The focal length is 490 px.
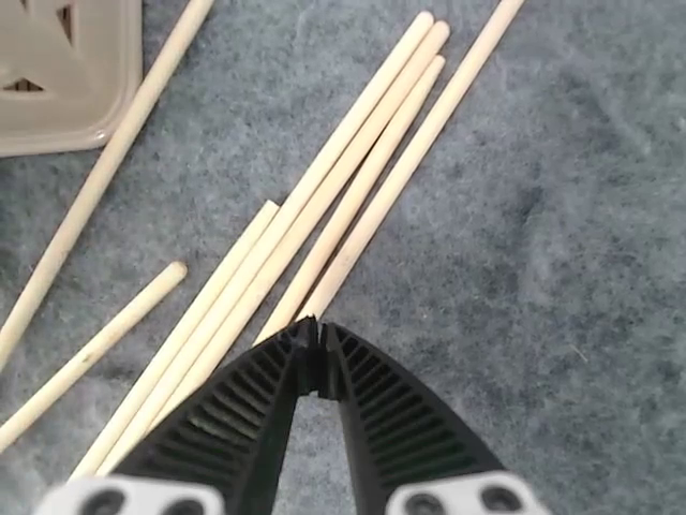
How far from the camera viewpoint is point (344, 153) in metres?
0.140

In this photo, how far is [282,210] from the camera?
0.140m

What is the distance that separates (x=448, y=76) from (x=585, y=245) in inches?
2.36

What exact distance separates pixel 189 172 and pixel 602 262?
0.395 feet

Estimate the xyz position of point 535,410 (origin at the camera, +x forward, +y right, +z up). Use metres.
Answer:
(0.130, 0.052, -0.042)

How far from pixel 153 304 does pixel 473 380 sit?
0.308ft

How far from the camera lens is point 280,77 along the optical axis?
14.6cm

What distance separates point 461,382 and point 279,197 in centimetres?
7.3

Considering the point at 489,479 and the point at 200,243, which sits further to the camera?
the point at 200,243

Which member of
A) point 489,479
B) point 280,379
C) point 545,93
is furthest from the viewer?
point 545,93

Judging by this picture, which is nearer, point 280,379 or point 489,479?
point 489,479

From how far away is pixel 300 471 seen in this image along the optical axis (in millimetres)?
137

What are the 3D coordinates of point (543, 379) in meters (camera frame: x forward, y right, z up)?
(0.130, 0.055, -0.034)

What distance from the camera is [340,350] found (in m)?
0.113

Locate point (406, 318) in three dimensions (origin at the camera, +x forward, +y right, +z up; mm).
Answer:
(136, 19, -18)

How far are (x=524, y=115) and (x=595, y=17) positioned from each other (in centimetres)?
3.3

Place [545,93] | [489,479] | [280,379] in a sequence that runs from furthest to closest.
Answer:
1. [545,93]
2. [280,379]
3. [489,479]

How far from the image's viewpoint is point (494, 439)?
0.131 m

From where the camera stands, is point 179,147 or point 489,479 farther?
point 179,147

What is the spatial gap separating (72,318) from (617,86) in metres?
0.171

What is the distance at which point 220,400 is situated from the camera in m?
0.097

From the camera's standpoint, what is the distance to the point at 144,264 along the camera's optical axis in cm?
14.8

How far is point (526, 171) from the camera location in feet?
0.441
